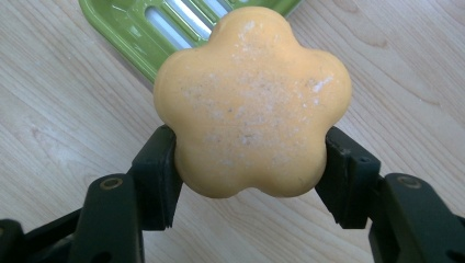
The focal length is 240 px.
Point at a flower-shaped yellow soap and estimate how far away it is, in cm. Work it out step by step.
Location: (252, 91)
Opposite edges: (173, 54), (324, 169)
Apparent size = sqrt((324 - 173)^2 + (169 - 54)^2) = 190 px
Actual size ≈ 5.9 cm
Depth = focal length * actual size / apparent size = 240 * 5.9 / 190 = 7.5 cm
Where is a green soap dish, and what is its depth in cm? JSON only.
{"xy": [149, 27], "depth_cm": 14.9}
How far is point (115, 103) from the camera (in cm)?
16.6
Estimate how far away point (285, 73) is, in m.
0.07
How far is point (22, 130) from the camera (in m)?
0.16
